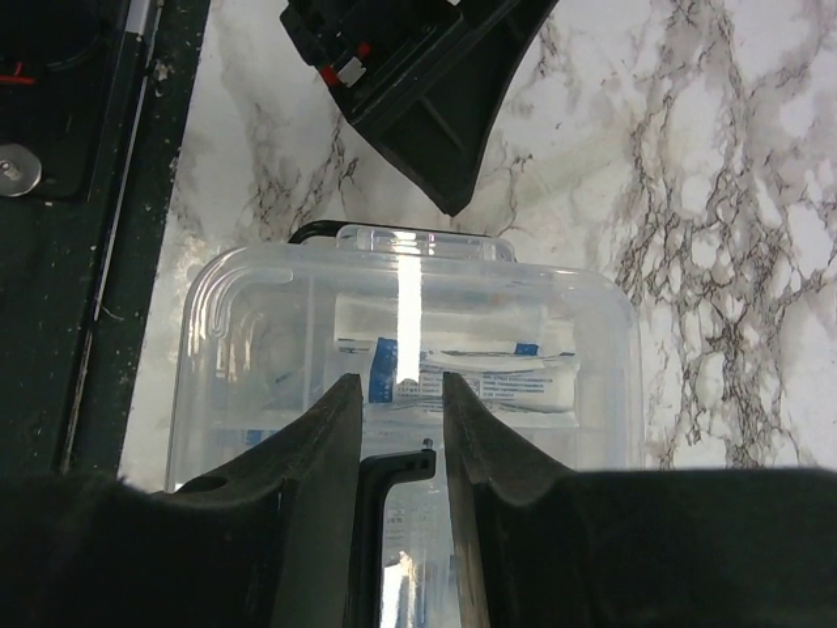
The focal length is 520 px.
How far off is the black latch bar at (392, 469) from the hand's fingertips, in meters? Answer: 0.034
